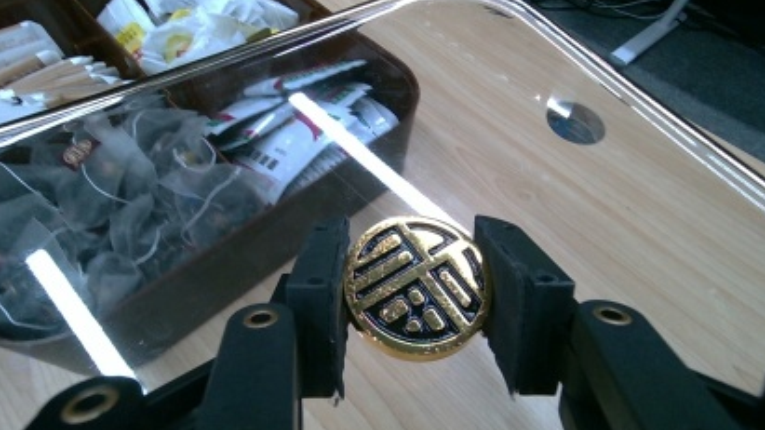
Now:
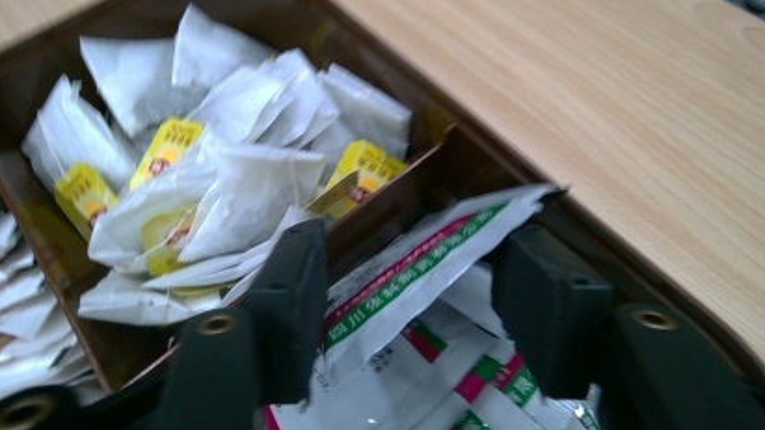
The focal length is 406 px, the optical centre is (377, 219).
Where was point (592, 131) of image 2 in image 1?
[405, 53]
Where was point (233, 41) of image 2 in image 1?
out of view
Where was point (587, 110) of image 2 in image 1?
[404, 44]
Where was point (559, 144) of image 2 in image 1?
hidden
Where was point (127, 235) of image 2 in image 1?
[160, 43]
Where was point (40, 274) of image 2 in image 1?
[110, 66]
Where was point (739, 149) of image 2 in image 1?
[478, 64]
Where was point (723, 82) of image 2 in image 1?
[477, 38]
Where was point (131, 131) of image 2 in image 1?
[158, 14]
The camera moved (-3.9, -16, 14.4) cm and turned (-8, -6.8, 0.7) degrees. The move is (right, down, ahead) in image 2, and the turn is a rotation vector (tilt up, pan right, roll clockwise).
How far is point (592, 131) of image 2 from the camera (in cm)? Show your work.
In image 1: (405, 53)
Lens distortion: small
Corrected for the turn = (405, 53) rotated by (8, 6.8, -0.7) degrees = (455, -22)
Disparity in y = -22 - 131 = -153 px
Pixels from centre = -22 - 219 = -241 px
Depth = (focal length · move down - pixels from centre · move ahead) / disparity = (406 · (-16) - (-241) · 14.4) / (-153) = (-6496 - (-3470.4)) / (-153) = -3025.6 / (-153) = 19.8 cm
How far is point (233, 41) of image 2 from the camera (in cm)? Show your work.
In image 1: out of view, so can't triangulate
Depth ≈ 17.6 cm
